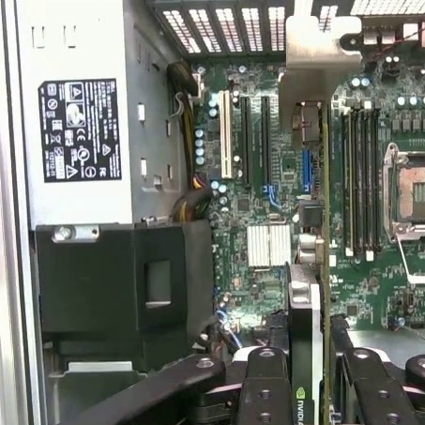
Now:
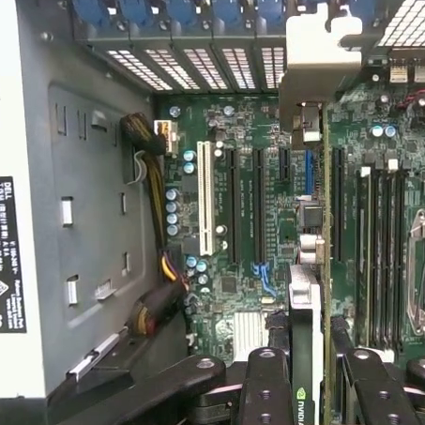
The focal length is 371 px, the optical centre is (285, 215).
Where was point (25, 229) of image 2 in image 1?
[123, 113]
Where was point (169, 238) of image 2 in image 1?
[197, 168]
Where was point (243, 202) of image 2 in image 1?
[254, 139]
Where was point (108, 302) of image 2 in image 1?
[161, 192]
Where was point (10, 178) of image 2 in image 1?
[114, 79]
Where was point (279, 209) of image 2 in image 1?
[281, 144]
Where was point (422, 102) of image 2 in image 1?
[389, 59]
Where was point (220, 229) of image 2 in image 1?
[236, 158]
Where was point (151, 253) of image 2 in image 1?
[184, 176]
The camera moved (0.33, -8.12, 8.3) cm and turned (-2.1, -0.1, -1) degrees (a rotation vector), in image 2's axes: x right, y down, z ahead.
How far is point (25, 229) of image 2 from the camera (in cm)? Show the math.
Same point in image 1: (123, 113)
Lens distortion: small
Corrected for the turn = (123, 113) rotated by (2.1, 0.1, 1) degrees = (124, 95)
Disparity in y = 95 − 229 = -134 px
Pixels from centre = 95 − 215 = -120 px
Depth = (focal length × move down − pixels from centre × move ahead) ÷ disparity = (371 × (-8.12) − (-120) × 8.3) ÷ (-134) = (-3012.52 − (-996)) ÷ (-134) = -2016.52 ÷ (-134) = 15.0 cm
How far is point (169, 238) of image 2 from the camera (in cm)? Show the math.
Same point in image 1: (197, 168)
Lens distortion: small
Corrected for the turn = (197, 168) rotated by (2.1, 0.1, 1) degrees = (198, 153)
Disparity in y = 153 − 238 = -85 px
Pixels from centre = 153 − 215 = -62 px
Depth = (focal length × move down − pixels from centre × move ahead) ÷ disparity = (371 × (-8.12) − (-62) × 8.3) ÷ (-85) = (-3012.52 − (-514.6)) ÷ (-85) = -2497.92 ÷ (-85) = 29.4 cm
